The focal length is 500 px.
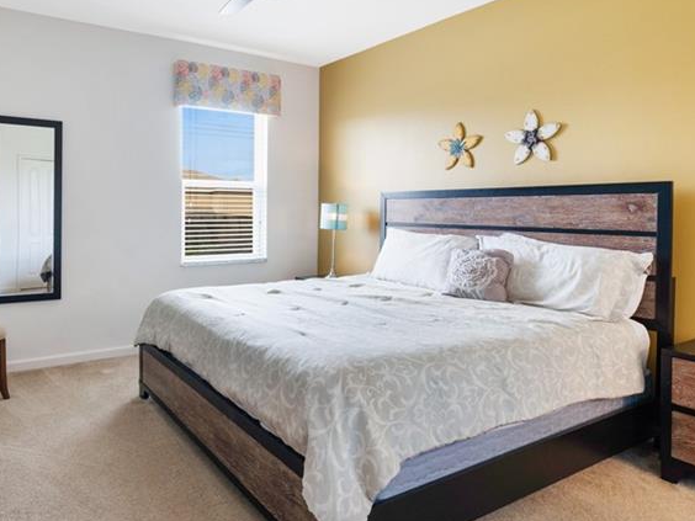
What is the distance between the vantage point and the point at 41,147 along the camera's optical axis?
335 centimetres

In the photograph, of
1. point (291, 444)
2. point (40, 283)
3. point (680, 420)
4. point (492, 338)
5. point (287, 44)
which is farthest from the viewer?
point (287, 44)

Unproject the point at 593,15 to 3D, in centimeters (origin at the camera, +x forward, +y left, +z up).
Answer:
(327, -144, 151)

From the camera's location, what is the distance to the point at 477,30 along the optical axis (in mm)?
3829

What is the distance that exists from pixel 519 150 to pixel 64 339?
12.0 feet

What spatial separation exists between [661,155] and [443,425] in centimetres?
217

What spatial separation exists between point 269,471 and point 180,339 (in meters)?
0.97

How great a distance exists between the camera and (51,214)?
3.46 metres

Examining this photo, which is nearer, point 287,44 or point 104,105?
point 104,105

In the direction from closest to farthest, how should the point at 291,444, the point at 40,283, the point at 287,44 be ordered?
the point at 291,444 → the point at 40,283 → the point at 287,44

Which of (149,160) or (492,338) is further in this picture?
(149,160)

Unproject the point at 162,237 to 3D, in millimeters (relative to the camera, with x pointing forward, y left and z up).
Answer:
(4129, 1638, 206)

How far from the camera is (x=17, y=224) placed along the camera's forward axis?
3313 mm

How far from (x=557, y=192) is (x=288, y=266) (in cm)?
260

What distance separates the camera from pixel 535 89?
3.58m

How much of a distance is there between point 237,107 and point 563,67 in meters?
2.57

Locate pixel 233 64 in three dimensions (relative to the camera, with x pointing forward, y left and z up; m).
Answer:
(4.40, 1.08, 1.84)

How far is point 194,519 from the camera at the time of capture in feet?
6.72

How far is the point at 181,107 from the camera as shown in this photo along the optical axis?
4.11 m

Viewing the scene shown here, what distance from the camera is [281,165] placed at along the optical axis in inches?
195

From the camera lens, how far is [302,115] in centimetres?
506

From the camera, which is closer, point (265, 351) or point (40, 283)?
point (265, 351)

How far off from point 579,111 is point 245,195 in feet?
9.23
